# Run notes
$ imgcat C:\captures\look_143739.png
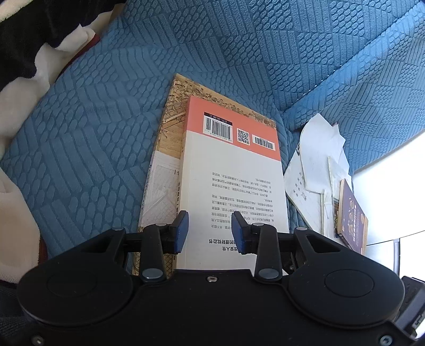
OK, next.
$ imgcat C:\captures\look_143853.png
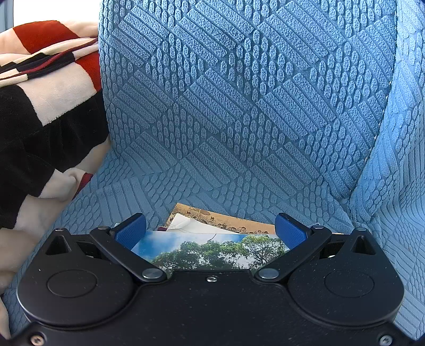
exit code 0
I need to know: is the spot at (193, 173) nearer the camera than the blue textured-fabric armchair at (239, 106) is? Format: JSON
{"answer": false}
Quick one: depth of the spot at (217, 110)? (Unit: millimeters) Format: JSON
{"answer_mm": 220}
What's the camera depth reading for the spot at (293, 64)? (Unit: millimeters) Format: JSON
{"answer_mm": 165}
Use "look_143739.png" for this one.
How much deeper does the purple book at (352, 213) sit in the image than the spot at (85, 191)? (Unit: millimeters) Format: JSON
{"answer_mm": 252}
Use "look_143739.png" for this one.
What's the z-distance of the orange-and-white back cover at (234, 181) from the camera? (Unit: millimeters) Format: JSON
{"answer_mm": 218}
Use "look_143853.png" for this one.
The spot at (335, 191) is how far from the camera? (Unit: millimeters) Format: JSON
{"answer_mm": 215}
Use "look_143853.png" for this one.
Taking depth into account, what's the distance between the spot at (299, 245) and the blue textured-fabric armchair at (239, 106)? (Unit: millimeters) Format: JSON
{"answer_mm": 168}
